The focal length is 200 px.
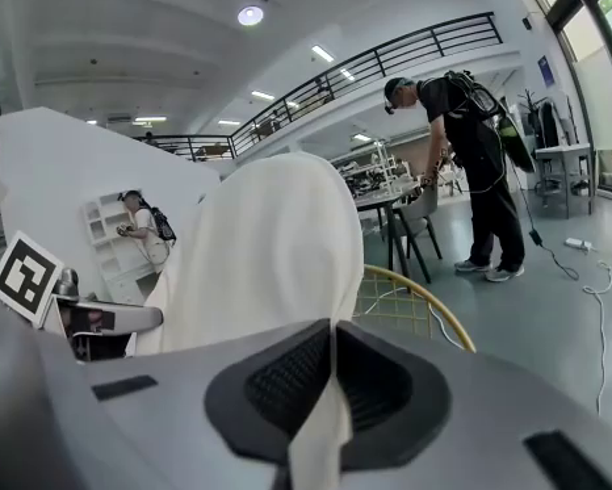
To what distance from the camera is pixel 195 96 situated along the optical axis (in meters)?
4.974

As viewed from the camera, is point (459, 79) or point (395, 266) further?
point (395, 266)

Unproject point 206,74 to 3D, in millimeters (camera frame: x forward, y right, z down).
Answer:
(4217, -2955, -4608)

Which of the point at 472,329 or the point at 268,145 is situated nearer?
the point at 472,329

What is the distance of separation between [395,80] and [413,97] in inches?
6.80

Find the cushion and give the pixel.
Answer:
[276, 245]

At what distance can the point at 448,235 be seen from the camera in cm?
194.7

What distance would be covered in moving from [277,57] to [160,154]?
12.498 ft

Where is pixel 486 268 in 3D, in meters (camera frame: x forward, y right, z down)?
(1.124, 1.332, 0.208)

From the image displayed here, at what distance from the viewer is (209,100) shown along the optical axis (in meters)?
5.341

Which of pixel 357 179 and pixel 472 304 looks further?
pixel 357 179

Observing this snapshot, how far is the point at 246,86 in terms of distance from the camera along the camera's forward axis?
4.866 m

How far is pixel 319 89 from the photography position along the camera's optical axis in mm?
3743

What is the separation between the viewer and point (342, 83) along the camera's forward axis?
3526 mm

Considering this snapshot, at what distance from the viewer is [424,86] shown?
0.826 meters

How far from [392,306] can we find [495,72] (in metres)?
4.414

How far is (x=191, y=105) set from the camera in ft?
17.586

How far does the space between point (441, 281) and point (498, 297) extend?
43.5cm
